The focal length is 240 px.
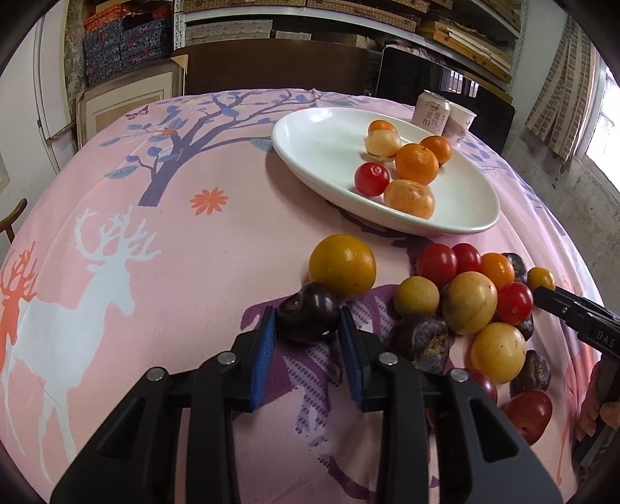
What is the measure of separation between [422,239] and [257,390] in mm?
171

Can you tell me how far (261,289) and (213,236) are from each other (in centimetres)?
5.6

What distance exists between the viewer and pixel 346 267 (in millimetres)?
120

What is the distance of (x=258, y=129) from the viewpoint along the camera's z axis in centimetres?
27.9

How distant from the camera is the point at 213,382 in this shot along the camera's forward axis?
6.5cm

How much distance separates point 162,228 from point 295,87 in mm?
1032

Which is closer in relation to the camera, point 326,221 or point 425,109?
point 326,221

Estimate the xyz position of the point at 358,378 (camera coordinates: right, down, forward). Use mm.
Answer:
(18, 42, 73)

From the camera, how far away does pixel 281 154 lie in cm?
17.5

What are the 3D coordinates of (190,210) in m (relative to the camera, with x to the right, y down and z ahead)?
(-0.093, -0.036, 0.174)

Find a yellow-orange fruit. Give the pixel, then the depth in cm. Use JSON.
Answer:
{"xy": [343, 264], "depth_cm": 12.0}

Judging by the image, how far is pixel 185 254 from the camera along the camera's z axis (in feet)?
0.484

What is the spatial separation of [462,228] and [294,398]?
5.95 inches

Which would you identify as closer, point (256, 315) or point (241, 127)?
point (256, 315)

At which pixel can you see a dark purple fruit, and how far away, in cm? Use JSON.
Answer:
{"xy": [307, 316], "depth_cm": 10.7}

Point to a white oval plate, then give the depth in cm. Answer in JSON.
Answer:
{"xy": [310, 154], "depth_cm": 23.5}

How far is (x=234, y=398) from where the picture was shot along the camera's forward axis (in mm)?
64

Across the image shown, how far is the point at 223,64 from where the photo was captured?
0.743 m

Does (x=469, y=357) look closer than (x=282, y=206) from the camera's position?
Yes

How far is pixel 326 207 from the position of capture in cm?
19.2
